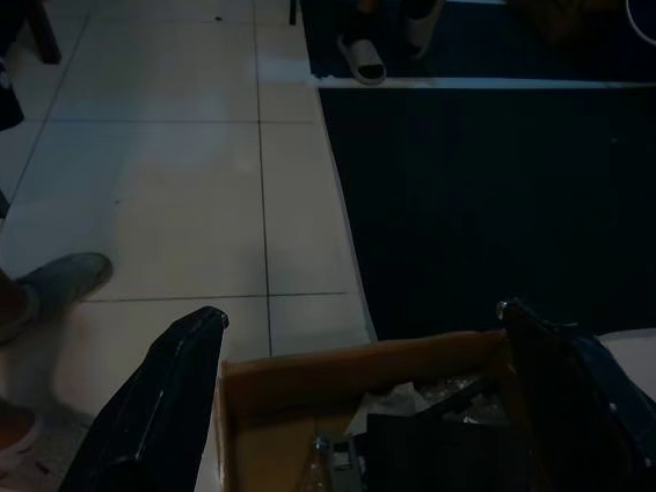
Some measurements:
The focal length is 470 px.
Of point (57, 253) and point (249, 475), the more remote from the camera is point (57, 253).
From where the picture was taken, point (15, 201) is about 39.2 inches away.
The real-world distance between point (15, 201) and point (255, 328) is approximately 23.8 inches.
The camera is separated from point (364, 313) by 36.7 inches.
